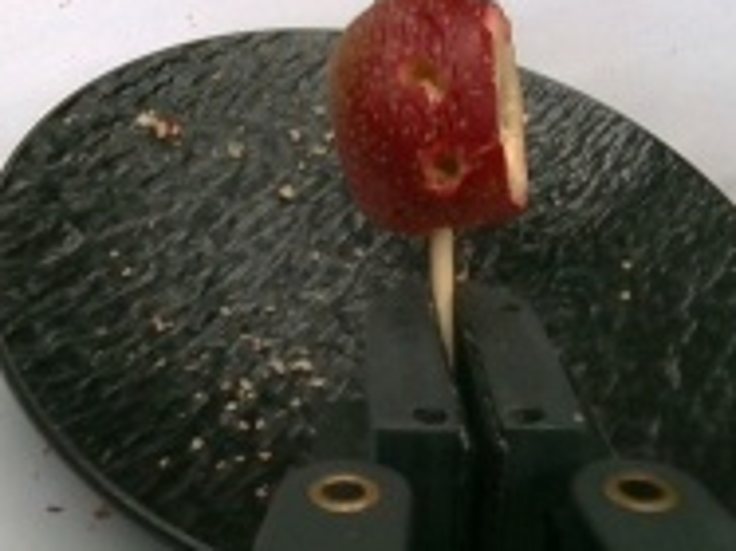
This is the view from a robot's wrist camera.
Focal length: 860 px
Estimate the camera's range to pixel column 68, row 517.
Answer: 17.0 cm
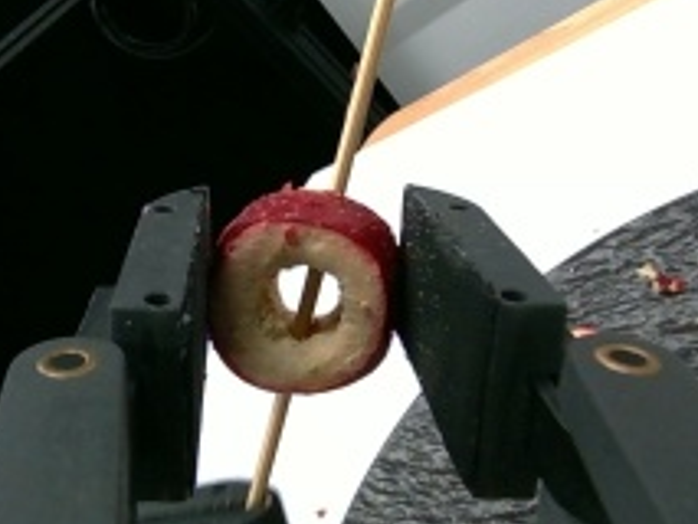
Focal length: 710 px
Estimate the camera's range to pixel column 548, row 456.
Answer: 7.7 cm
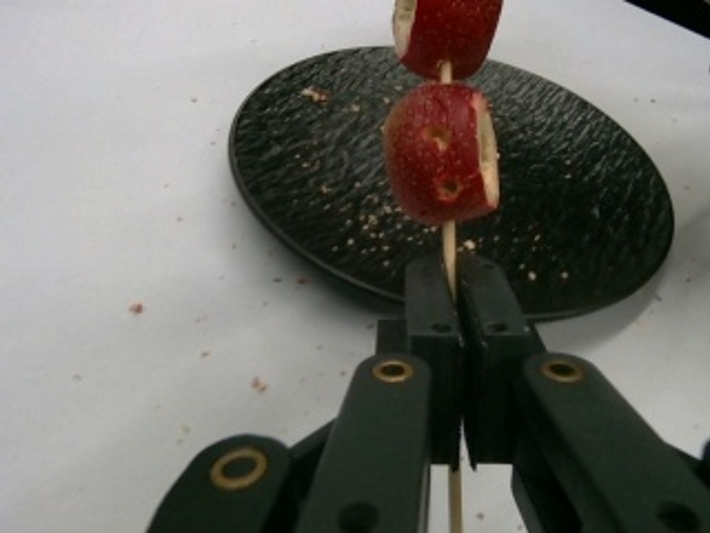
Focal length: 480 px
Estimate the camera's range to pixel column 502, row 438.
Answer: 7.4 cm
